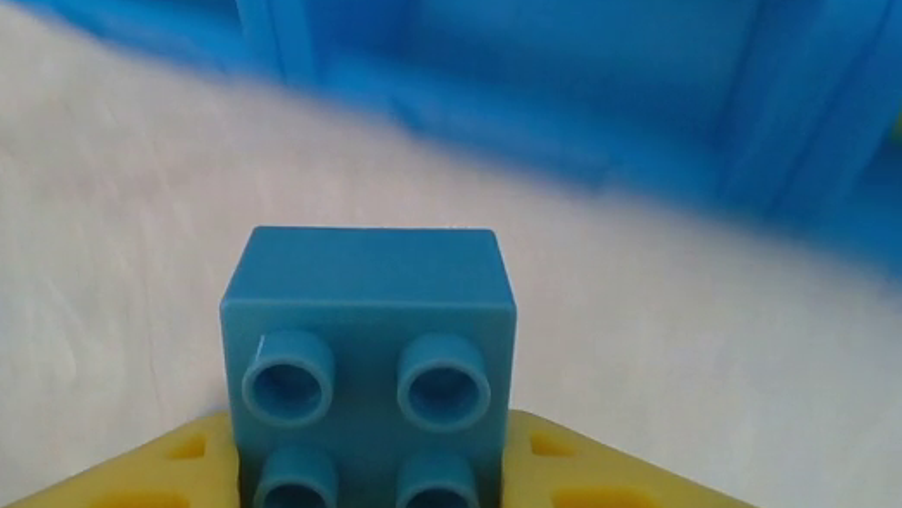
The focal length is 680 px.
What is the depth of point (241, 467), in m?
0.08
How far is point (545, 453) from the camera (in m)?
0.08
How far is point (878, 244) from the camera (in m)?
0.17
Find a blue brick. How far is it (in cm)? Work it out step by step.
Location: (368, 337)
Endpoints: (232, 419), (505, 419)
Size in the image = 505 - 232 = 273 px
Physical size: about 3.0 cm
Depth = focal length * physical size / size in the image = 680 * 3.0 / 273 = 7.5 cm
